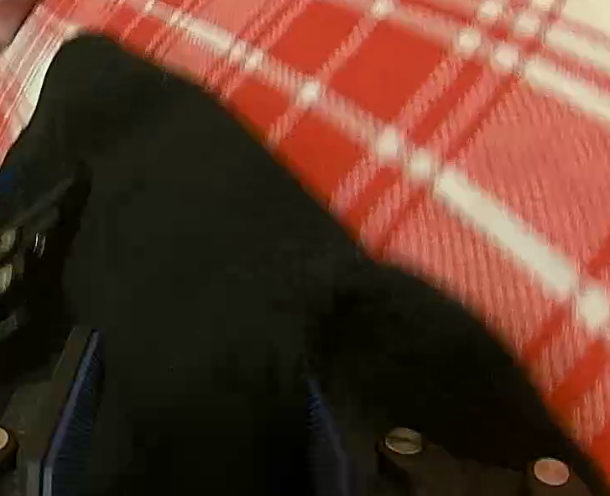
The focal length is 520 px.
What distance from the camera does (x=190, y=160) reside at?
176mm

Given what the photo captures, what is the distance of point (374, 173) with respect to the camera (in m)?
0.146

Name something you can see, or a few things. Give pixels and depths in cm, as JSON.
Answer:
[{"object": "pants", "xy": [202, 258], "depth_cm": 15.5}]

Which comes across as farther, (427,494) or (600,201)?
(600,201)

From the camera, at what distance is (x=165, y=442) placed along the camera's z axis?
0.445 feet

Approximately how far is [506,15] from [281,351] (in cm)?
11.9

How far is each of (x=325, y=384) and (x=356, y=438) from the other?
0.018 m

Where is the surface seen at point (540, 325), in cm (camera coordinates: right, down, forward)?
(5.4, 1.8, 10.7)

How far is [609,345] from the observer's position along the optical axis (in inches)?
3.81

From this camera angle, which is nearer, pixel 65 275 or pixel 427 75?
pixel 427 75

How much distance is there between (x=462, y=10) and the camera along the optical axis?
15.0 cm

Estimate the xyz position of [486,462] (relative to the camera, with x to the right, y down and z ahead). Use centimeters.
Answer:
(3.9, 4.4, 9.6)

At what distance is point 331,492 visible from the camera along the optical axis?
0.266 ft

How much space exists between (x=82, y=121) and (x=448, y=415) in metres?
0.203

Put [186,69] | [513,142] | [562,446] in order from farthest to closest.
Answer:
[186,69]
[513,142]
[562,446]

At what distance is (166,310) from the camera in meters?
0.153

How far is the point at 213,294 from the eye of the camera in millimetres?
146

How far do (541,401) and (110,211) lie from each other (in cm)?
16.3
